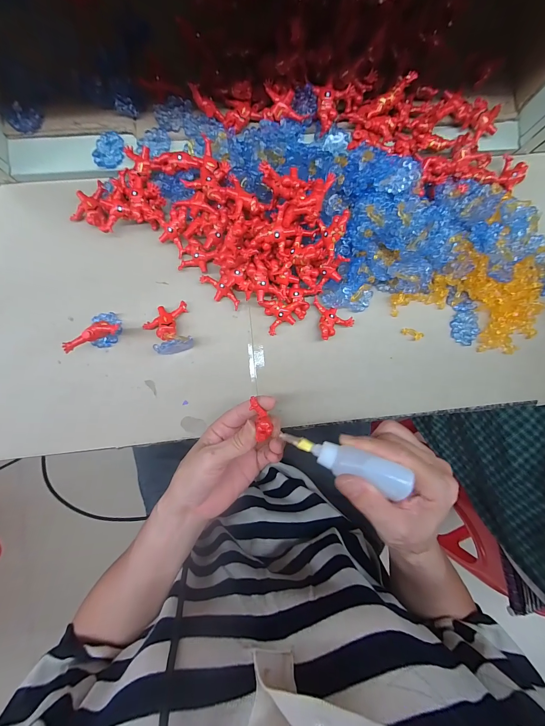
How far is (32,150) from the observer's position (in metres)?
0.307

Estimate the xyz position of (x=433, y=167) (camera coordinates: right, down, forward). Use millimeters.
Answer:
(170, -207, 308)

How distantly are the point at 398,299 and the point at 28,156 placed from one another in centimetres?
42.3

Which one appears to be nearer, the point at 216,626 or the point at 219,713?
the point at 219,713

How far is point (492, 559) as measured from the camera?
621 millimetres

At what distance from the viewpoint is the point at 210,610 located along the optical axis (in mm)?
240

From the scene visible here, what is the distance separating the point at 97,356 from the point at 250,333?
6.56 inches

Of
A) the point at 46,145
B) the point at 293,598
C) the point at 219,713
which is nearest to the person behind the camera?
the point at 219,713

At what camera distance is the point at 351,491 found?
20.1cm

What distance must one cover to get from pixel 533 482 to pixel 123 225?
24.88 inches

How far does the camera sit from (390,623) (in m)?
0.227

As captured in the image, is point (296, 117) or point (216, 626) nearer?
point (216, 626)

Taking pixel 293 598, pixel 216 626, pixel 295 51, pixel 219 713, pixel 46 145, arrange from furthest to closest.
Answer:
pixel 46 145 > pixel 295 51 > pixel 293 598 > pixel 216 626 > pixel 219 713

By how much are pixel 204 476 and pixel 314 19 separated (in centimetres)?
44.6

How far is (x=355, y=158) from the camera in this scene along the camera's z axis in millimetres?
278

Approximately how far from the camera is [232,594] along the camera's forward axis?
0.257 metres

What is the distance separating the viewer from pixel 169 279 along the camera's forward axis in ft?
1.049

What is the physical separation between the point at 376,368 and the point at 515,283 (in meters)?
0.174

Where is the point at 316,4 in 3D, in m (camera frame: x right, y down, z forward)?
(0.043, -0.358, 0.292)

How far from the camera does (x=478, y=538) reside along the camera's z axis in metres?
0.637

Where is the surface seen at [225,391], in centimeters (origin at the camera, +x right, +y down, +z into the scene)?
(-5.2, 3.1, 32.2)

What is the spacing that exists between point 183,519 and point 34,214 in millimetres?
359
